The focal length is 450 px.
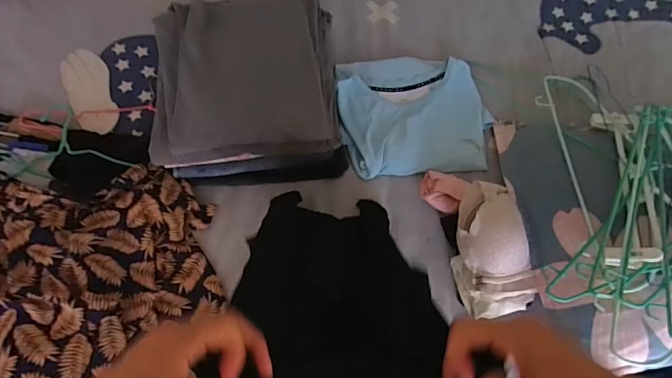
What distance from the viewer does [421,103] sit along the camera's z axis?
2.732 feet

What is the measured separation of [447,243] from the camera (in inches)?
30.44

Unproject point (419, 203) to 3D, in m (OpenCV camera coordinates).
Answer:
(0.148, 0.025, 0.803)

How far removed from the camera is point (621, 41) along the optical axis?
3.022 ft

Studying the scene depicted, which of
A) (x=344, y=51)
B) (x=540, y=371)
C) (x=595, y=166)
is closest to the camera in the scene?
(x=540, y=371)

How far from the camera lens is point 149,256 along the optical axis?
29.06 inches

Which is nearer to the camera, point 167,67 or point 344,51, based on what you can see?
point 167,67

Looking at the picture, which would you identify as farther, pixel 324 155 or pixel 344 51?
pixel 344 51

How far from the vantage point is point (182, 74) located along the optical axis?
0.737m

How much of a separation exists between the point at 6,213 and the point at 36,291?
146 millimetres

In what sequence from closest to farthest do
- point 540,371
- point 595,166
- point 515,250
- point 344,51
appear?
point 540,371 → point 515,250 → point 595,166 → point 344,51

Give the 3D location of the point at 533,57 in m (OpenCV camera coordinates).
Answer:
(0.395, -0.263, 0.902)

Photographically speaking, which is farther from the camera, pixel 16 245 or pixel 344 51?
pixel 344 51

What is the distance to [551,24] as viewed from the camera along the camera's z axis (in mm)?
928

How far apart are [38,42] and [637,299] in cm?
109.7

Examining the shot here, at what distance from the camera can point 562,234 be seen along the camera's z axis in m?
0.682

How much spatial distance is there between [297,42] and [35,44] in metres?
0.523

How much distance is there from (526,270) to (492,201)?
0.374ft

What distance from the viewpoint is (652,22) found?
0.934 m

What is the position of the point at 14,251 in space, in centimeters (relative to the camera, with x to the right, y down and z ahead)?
(-50.0, 9.6, 70.3)

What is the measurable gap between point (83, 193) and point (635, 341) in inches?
33.29

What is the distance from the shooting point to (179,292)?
0.737 m

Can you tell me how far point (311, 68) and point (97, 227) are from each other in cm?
43.3
